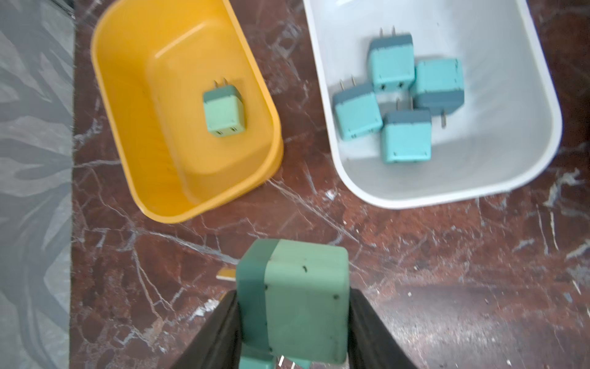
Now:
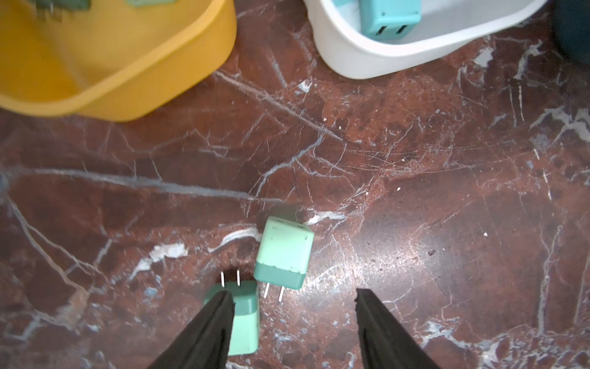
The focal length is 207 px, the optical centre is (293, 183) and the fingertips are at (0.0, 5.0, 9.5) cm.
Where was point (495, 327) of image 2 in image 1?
out of view
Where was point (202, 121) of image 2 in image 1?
[252, 213]
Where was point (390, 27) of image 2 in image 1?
[403, 161]
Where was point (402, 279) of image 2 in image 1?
out of view
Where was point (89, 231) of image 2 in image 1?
[171, 278]
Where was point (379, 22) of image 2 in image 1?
[392, 159]
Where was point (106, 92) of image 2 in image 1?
[207, 208]
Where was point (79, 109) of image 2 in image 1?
[188, 217]
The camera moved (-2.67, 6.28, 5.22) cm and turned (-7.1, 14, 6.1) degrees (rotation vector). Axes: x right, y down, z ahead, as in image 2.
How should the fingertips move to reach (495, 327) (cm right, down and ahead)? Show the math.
Same point in image 1: out of view, so can't triangulate
Estimated depth ≈ 20.4 cm
Right of the camera ≈ 20.0 cm
Down from the camera ≈ 13.3 cm
Offset = (right, down, depth) - fingertips = (20.0, 13.3, 20.4) - (0.0, 5.0, 9.5) = (20.0, 8.3, 10.9) cm
Would the fingertips close on that exact spot? no
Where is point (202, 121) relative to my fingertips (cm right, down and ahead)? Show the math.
Same point in image 1: (252, 213)
Lens distortion: small, but non-square pixels can throw off triangulation
Estimated depth ≈ 18.1 cm
Right of the camera ≈ -8.0 cm
Down from the camera ≈ -5.0 cm
Offset = (right, down, depth) - fingertips = (-8.0, -5.0, 18.1) - (0.0, 5.0, 9.5) = (-8.0, -10.0, 8.6) cm
Would the fingertips close on that exact spot? no
